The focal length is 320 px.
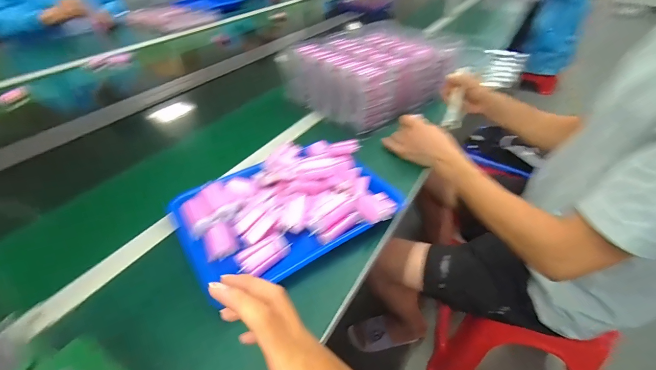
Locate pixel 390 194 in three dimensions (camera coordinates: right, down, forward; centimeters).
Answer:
(10.8, 1.7, 55.3)

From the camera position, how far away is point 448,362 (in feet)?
3.116

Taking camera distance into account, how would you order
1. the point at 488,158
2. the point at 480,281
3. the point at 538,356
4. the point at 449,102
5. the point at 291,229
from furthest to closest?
the point at 488,158 → the point at 538,356 → the point at 449,102 → the point at 480,281 → the point at 291,229

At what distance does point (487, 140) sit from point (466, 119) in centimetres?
11.2

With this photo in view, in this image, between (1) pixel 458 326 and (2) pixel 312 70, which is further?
(1) pixel 458 326

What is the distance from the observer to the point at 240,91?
174.6 cm

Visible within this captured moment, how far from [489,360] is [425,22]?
5.501ft

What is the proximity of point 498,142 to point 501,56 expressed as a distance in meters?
0.291

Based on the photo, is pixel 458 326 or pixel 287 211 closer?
pixel 287 211

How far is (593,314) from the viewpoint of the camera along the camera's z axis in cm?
58.5

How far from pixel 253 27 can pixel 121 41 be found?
936mm

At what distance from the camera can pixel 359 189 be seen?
54.8 cm

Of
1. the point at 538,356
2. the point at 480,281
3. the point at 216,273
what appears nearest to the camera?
the point at 216,273

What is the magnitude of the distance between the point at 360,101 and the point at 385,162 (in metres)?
0.166

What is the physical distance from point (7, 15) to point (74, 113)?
0.432 meters

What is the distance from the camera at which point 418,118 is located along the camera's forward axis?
646 mm

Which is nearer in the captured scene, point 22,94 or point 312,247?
point 312,247

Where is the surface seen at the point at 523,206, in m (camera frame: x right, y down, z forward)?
(0.301, 0.033, 0.494)

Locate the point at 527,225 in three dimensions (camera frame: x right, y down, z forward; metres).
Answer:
(0.303, 0.061, 0.487)

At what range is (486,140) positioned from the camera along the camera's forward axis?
47.02 inches

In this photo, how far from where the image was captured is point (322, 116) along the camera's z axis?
0.763m

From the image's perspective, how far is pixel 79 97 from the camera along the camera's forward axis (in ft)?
4.931

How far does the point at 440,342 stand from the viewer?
1008 mm
